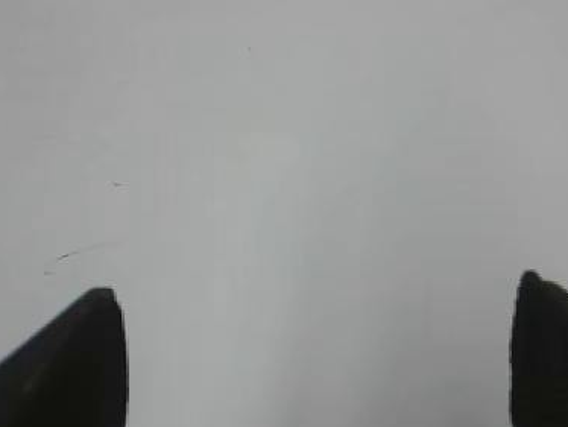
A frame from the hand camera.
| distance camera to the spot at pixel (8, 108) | 41 cm. |
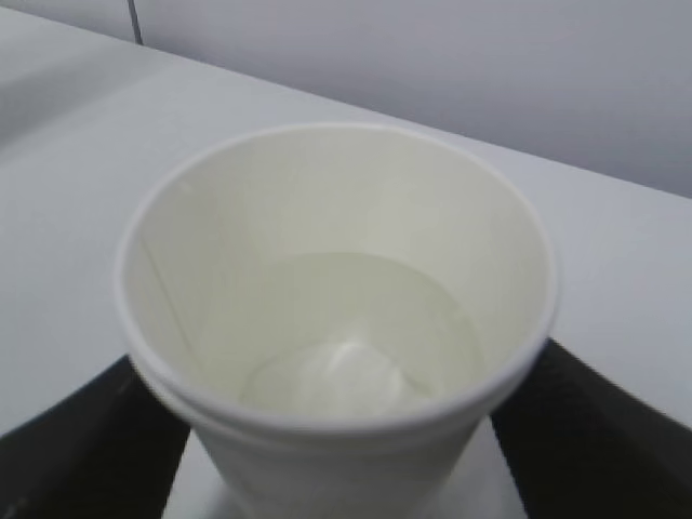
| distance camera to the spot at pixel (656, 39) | 24 cm. |
